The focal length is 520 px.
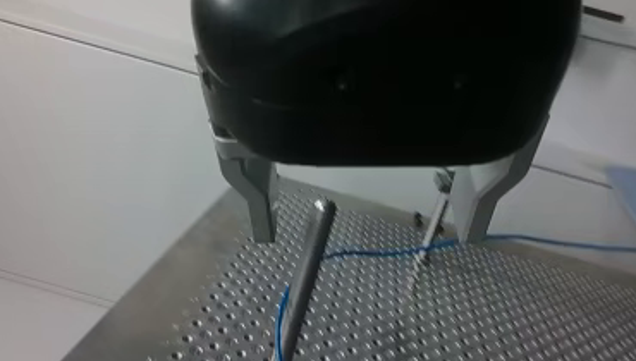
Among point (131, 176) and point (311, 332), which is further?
point (131, 176)

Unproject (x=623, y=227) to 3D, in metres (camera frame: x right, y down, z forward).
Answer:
(0.685, 0.106, 1.160)

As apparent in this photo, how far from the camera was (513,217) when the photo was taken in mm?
1195

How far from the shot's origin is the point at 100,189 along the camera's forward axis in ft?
4.309

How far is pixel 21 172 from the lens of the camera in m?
1.327

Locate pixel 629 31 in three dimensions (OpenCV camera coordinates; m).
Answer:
(0.631, -0.301, 1.062)

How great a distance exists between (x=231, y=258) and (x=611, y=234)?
1.007m

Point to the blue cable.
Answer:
[379,251]

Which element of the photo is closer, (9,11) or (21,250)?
(9,11)

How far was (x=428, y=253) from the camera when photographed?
60.6cm

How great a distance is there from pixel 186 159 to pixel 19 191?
0.455 m

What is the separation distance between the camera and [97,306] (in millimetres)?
1412

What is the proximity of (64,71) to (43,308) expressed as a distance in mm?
608

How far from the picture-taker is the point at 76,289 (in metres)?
1.414

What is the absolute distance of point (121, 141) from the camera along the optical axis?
4.157 feet

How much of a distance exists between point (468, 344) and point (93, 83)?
1.079m

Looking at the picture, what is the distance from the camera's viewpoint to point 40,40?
122.1 cm
